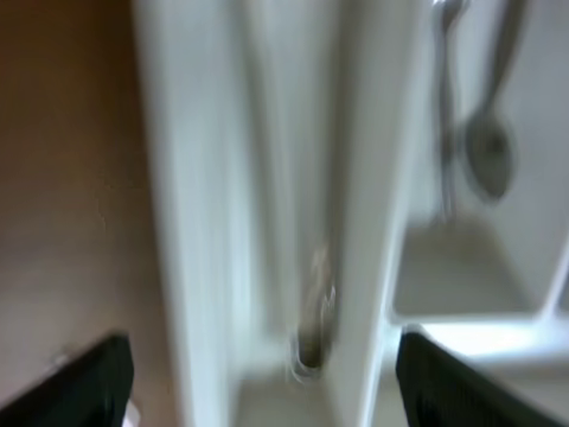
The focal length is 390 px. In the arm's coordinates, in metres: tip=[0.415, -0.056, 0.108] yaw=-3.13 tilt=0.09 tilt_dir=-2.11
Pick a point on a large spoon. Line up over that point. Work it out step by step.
Large spoon: pixel (488, 152)
Where the gripper would land: (256, 197)
Offset right in the image ~ 0.119 m
Offset up in the image ~ 0.026 m
Image right, in the arm's axes = (cos(yaw), sin(yaw)) = (cos(-3.13), sin(-3.13)) = (-1.000, -0.012)
Image up, in the arm's axes = (-sin(yaw), cos(yaw)) = (0.012, -1.000)
Move = offset right * image right + offset up * image up = 0.119 * (-1.000, -0.012) + 0.026 * (0.012, -1.000) = (-0.119, -0.027) m
Goal = tip + move = (0.415, -0.056) + (-0.119, -0.027) = (0.296, -0.083) m
Length of the move = sqrt((-0.119)**2 + (-0.027)**2) = 0.122 m
Lined up before the move (within 0.02 m)? 0.122 >= 0.02, so no
